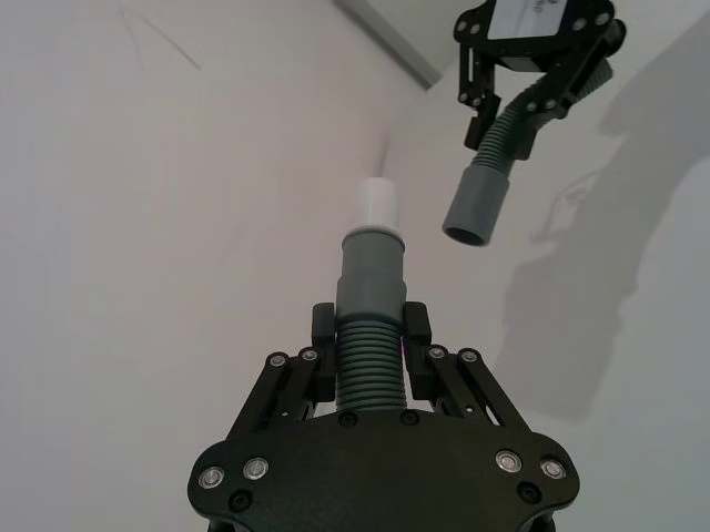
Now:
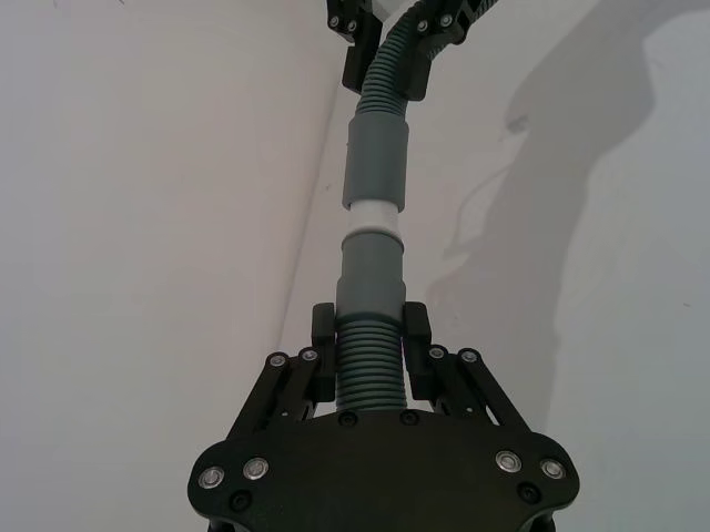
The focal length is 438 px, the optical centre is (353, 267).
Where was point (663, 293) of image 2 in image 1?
out of view
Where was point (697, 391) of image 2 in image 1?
out of view
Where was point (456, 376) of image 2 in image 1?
on the gripper
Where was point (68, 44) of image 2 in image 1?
[151, 109]
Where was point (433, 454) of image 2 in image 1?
on the gripper
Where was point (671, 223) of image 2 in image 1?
out of view
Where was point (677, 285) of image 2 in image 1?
out of view
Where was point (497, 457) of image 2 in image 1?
on the gripper
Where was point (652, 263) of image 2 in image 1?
out of view
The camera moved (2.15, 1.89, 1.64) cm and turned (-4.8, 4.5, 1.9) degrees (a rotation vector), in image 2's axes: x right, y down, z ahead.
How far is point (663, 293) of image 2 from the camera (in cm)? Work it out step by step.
In image 1: out of view, so can't triangulate
Depth by eye ≈ 21.2 cm
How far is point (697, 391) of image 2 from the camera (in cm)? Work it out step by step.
In image 1: out of view, so can't triangulate
Depth by eye ≈ 18.1 cm
